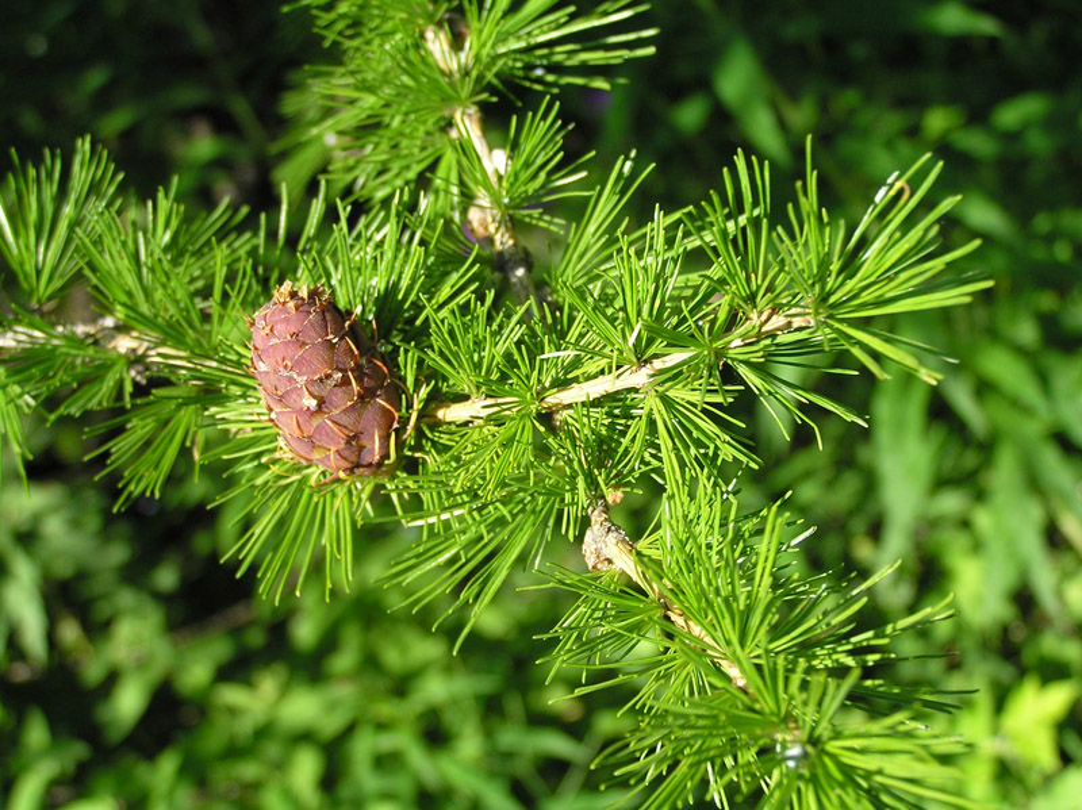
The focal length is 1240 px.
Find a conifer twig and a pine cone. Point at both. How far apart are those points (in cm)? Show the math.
Conifer twig: at (620, 376), depth ≈ 18.1 cm
Pine cone: at (323, 383), depth ≈ 18.1 cm
Difference in the image plane ≈ 4.3 cm
Depth difference = 18.1 - 18.1 = 0.0 cm
Distance = √(difference in the image plane² + depth difference²) = √(4.3² + 0.0²) = 4.3 cm
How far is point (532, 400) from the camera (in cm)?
18.3
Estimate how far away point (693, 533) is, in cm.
17.3
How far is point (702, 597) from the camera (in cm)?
16.8
